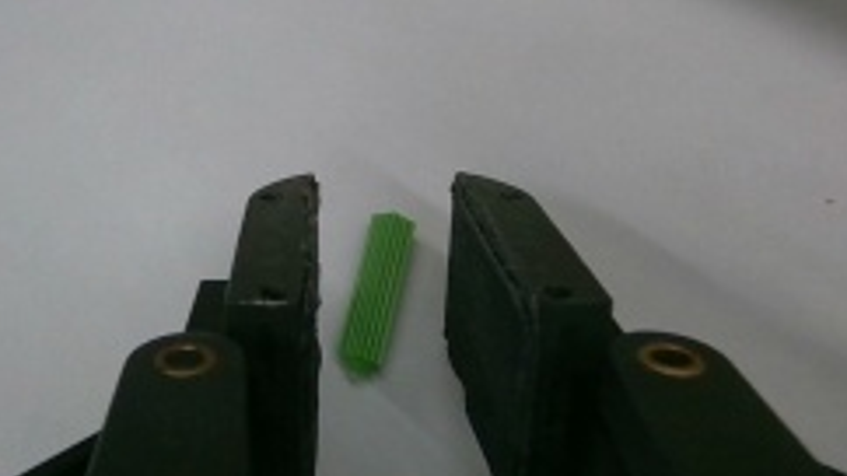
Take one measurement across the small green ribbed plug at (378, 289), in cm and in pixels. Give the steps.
Physical size ≈ 2.6 cm
Edges: (357, 376), (398, 213)
Apparent size = √((398 - 357)² + (376 - 213)²) = 168 px
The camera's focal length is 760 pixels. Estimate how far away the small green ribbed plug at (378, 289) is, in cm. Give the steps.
Depth = focal length · physical size / apparent size = 760 · 2.6 / 168 = 11.8 cm
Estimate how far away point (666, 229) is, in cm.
11.9
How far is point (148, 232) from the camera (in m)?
0.128
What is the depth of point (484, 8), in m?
0.142
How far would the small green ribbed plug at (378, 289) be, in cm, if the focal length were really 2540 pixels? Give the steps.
Depth = focal length · physical size / apparent size = 2540 · 2.6 / 168 = 39.3 cm
